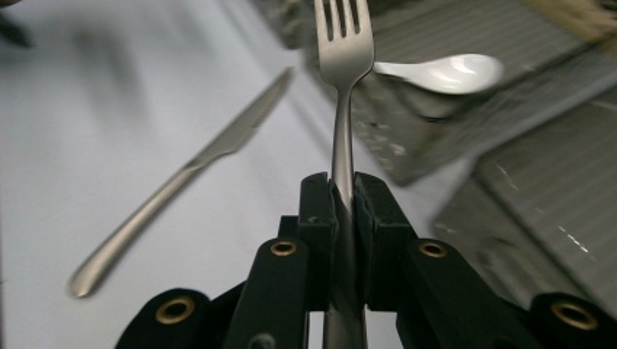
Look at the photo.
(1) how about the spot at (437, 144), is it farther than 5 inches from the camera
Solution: yep
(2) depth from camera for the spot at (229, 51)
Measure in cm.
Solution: 30.1
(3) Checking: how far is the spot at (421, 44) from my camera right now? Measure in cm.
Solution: 29.4
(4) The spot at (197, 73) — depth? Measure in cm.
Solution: 28.9
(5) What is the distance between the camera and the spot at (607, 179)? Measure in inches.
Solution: 8.6
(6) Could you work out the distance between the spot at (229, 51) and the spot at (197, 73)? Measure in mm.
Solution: 38
